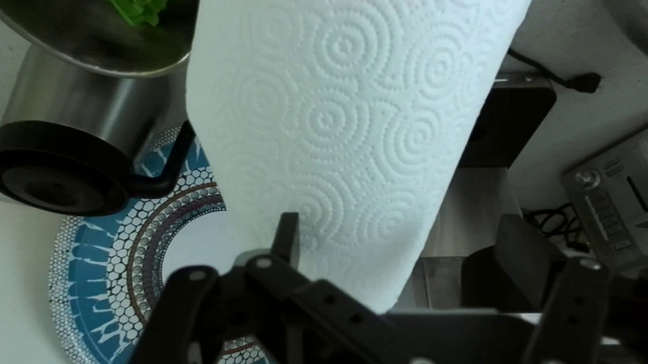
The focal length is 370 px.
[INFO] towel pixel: x=339, y=121
